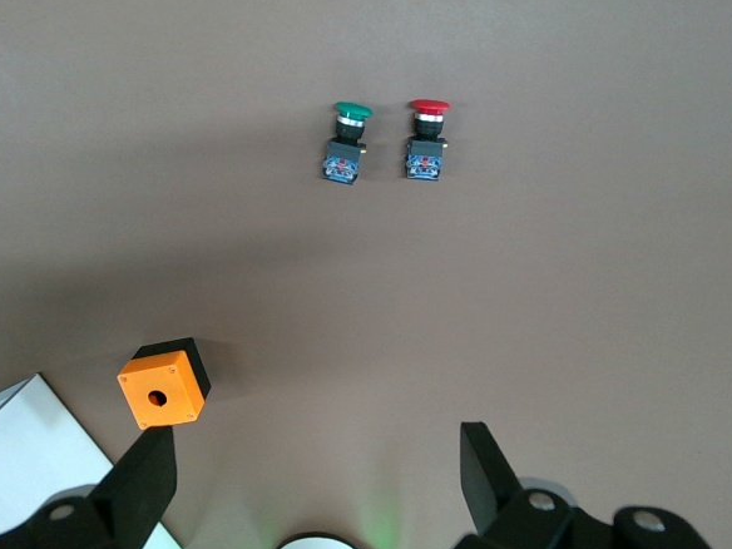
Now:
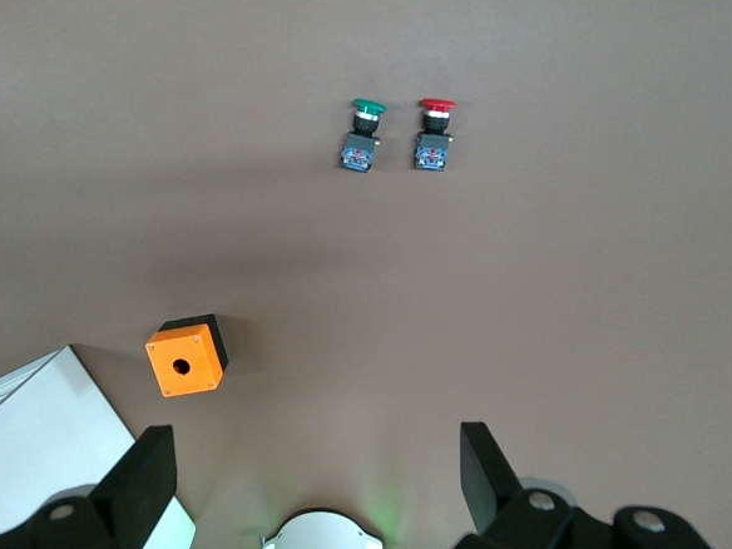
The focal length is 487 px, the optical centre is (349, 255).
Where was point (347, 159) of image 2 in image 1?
[330, 170]
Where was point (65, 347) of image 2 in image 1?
[34, 376]
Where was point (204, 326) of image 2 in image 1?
[182, 353]
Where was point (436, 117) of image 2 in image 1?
[429, 121]
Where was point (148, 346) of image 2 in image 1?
[120, 377]
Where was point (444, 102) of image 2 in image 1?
[437, 103]
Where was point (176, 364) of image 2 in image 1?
[151, 395]
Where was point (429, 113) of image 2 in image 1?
[420, 117]
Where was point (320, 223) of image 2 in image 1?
[303, 239]
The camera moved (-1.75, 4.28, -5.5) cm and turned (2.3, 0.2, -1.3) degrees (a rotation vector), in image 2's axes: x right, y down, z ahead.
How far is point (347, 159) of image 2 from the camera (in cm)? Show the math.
Same point in image 1: (330, 170)
Lens distortion: small
With the camera's turn undone = (330, 170) rotated by (-2.3, -0.2, 1.3) degrees = (330, 190)
Disparity in y = 190 − 159 = 31 px
Pixels from centre = 190 − 255 = -65 px
Depth = (focal length × move down − pixels from centre × move ahead) / disparity = (487 × 4.28 − (-65) × (-5.5)) / 31 = (2084.36 − 357.5) / 31 = 1726.86 / 31 = 55.7 cm
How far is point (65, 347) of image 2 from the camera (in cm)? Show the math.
Same point in image 1: (34, 376)
Lens distortion: small
With the camera's turn undone = (34, 376) rotated by (-2.3, -0.2, 1.3) degrees = (25, 390)
Disparity in y = 390 − 347 = 43 px
Pixels from centre = 390 − 255 = 135 px
Depth = (focal length × move down − pixels from centre × move ahead) / disparity = (487 × 4.28 − 135 × (-5.5)) / 43 = (2084.36 − (-742.5)) / 43 = 2826.86 / 43 = 65.7 cm
